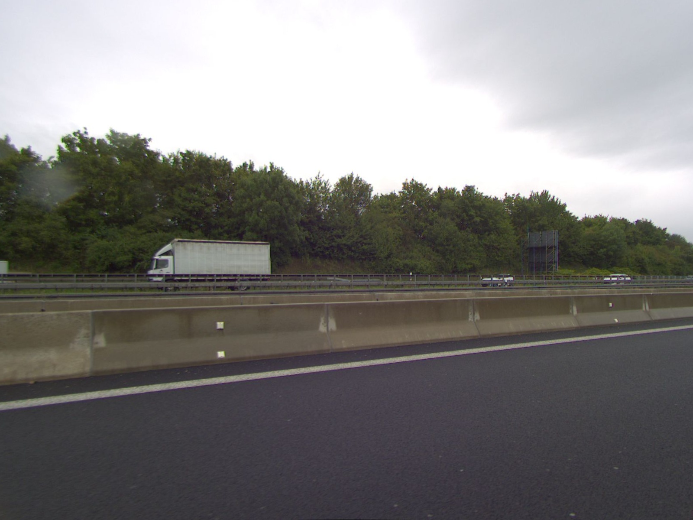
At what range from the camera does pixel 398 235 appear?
2242 inches

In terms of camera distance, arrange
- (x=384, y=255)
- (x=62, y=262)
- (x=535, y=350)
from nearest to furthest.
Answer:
(x=535, y=350) → (x=62, y=262) → (x=384, y=255)

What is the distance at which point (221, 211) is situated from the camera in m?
44.4

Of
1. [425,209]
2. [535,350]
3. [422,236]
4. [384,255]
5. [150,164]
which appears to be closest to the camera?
[535,350]

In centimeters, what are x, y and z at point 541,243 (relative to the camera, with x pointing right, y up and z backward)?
(2935, 234, -6372)

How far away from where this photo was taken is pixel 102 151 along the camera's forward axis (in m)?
42.2

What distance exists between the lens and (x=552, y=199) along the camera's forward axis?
71.3m

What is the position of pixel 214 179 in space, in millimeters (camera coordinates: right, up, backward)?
(-13765, 8106, -44854)

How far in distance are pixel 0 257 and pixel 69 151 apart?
10641 mm

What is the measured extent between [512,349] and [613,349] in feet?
6.71

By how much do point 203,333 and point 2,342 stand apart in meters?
2.36

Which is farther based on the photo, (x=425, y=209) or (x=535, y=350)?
(x=425, y=209)

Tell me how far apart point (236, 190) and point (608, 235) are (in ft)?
212

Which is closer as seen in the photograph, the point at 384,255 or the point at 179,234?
the point at 179,234

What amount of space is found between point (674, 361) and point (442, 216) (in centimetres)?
5445

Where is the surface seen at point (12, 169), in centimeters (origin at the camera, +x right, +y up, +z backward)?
(-2867, 748, -3711)

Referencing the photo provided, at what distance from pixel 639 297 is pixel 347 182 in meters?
45.4

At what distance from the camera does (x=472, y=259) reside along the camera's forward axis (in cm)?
5925

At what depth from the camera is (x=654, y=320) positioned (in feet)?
38.6

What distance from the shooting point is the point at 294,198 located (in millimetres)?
44285

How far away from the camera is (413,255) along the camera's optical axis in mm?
55282

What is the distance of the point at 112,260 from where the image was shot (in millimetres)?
37614

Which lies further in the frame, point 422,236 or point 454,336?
point 422,236
